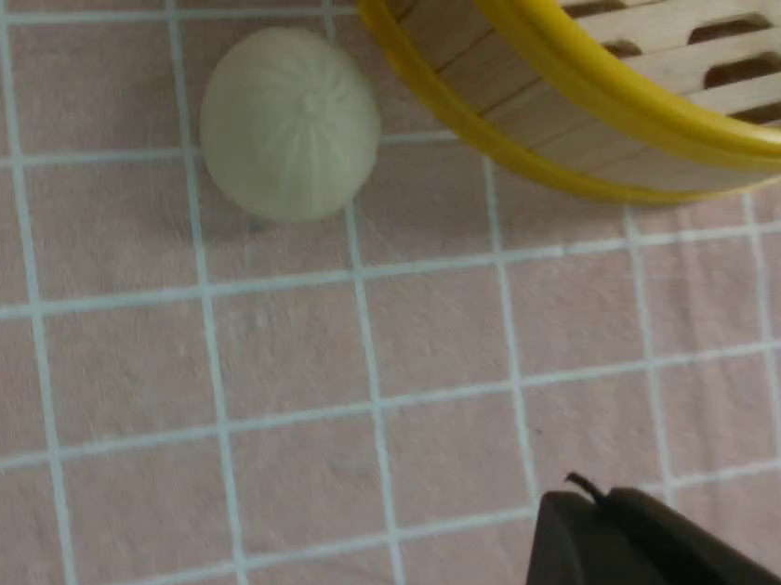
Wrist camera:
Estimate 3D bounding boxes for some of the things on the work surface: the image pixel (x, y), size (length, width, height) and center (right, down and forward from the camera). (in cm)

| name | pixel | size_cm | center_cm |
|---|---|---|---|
| pale green round object | [290, 127] | [5.1, 4.8, 3.1] | [-3.1, -4.5, 24.2] |

